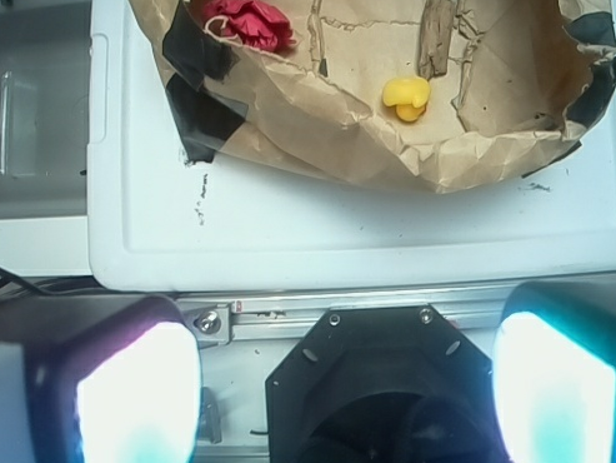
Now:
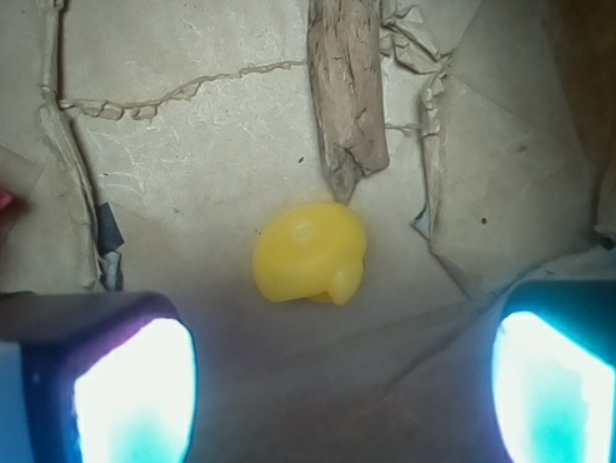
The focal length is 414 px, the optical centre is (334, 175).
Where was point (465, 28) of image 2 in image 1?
[493, 24]
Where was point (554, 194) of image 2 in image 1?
[519, 102]
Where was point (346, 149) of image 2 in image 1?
[430, 57]
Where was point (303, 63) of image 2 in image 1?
[418, 23]
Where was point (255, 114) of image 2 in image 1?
[394, 39]
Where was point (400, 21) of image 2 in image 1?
[464, 15]
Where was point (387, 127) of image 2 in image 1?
[449, 58]
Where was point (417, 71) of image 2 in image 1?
[467, 37]
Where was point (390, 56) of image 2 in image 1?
[456, 29]
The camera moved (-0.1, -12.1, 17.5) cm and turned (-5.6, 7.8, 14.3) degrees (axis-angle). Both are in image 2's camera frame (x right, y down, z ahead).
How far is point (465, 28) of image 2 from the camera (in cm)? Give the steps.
Same point in image 1: (493, 24)
Lens distortion: small
With the camera's turn undone = (493, 24) rotated by (5.6, -7.8, -14.3) degrees = (390, -45)
Shift in x = 390 - 465 = -75 px
Pixels from centre = 390 - 334 = 56 px
Depth = (focal length × move right - pixels from centre × move ahead) / shift = (414 × (-0.1) - 56 × 17.5) / (-75) = (-41.4 - 980) / (-75) = -1021.4 / (-75) = 13.6 cm
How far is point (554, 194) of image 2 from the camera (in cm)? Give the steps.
Same point in image 1: (519, 102)
Lens distortion: small
With the camera's turn undone = (519, 102) rotated by (5.6, -7.8, -14.3) degrees = (432, 28)
Shift in y = 28 - 194 = -166 px
Pixels from centre = 28 - 175 = -147 px
Depth = (focal length × move down - pixels from centre × move ahead) / shift = (414 × (-12.1) - (-147) × 17.5) / (-166) = (-5009.4 - (-2572.5)) / (-166) = -2436.9 / (-166) = 14.7 cm
